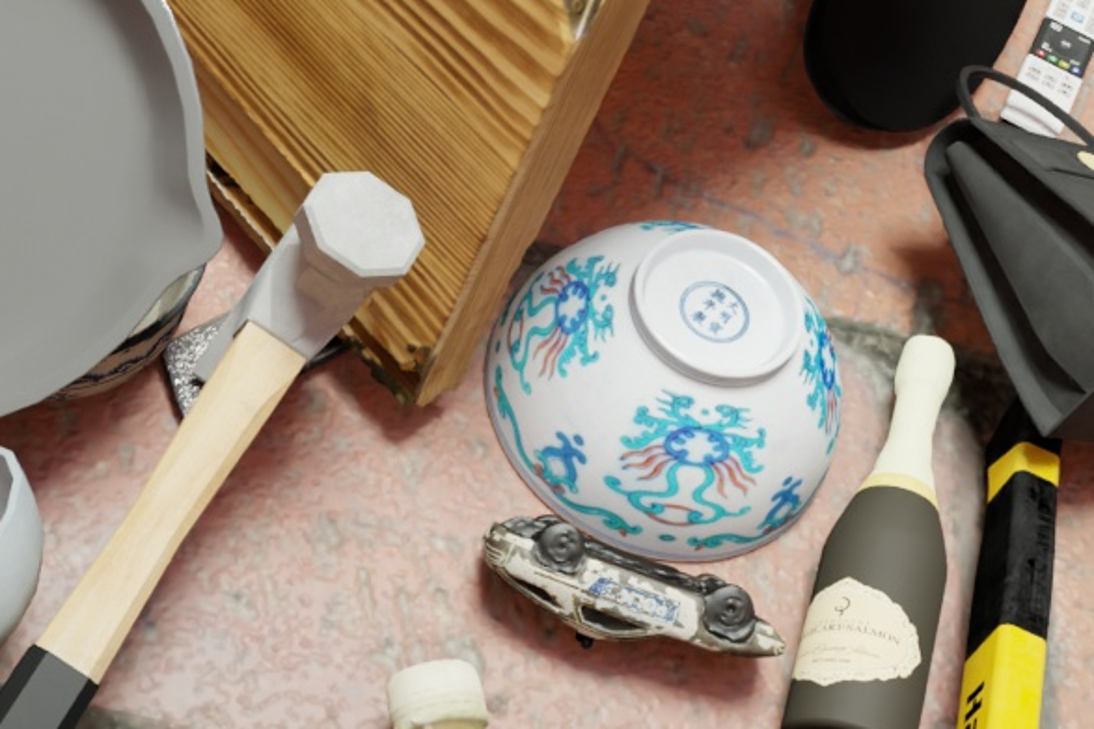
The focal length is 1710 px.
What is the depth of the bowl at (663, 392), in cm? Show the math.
Endpoints: (484, 392), (842, 392)
Physical size ≈ 13.8 cm
Apparent size = 842 - 484 = 358 px
Depth = focal length × physical size / apparent size = 1710 × 13.8 / 358 = 65.9 cm
